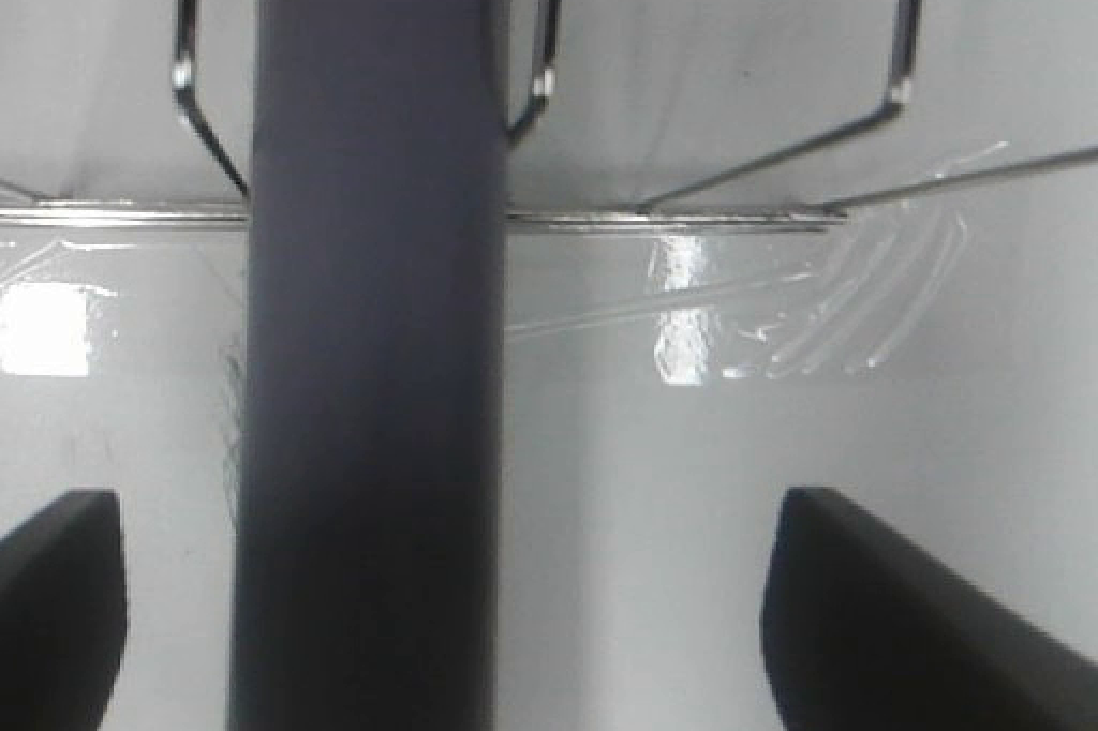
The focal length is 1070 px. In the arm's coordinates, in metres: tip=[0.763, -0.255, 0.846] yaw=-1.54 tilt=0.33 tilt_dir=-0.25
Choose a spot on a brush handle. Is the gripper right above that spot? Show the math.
Brush handle: at (376, 350)
Where the gripper would land: (448, 569)
Gap right in the image ≈ -0.009 m
Gap up in the image ≈ 0.026 m
Image right, in the arm's axes = (cos(yaw), sin(yaw)) = (cos(-1.54), sin(-1.54)) = (0.031, -1.000)
Image up, in the arm's axes = (-sin(yaw), cos(yaw)) = (1.000, 0.031)
Move = gap right · image right + gap up · image up = -0.009 · (0.031, -1.000) + 0.026 · (1.000, 0.031) = (0.026, 0.010) m
New position = tip + move = (0.763, -0.255) + (0.026, 0.010) = (0.789, -0.245) m
Distance to move = √(0.026² + 0.010²) = 0.028 m
Lined up (within 0.02 m)? 0.028 ≥ 0.02, so no
